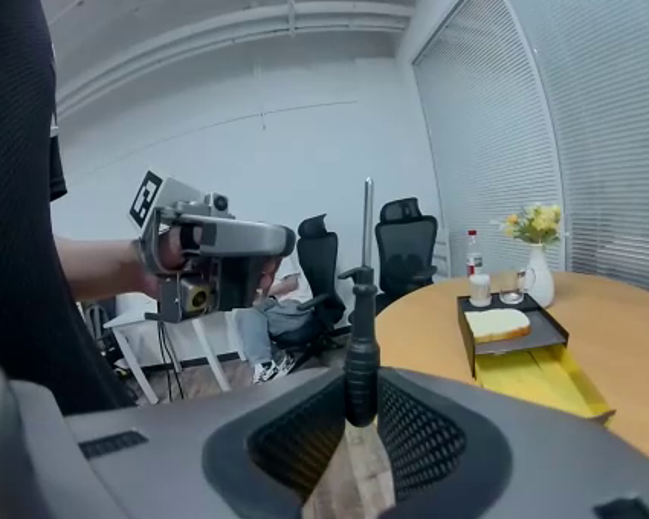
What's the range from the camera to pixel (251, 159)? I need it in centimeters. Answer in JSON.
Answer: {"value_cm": 191.2}
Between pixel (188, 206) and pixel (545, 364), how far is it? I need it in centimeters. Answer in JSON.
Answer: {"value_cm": 64.9}
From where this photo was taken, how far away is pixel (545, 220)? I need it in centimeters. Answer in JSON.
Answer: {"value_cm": 47.0}
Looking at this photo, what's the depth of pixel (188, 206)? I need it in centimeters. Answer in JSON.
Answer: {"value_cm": 22.5}
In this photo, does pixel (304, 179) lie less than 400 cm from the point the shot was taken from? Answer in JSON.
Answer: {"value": true}
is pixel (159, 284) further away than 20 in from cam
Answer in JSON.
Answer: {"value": false}
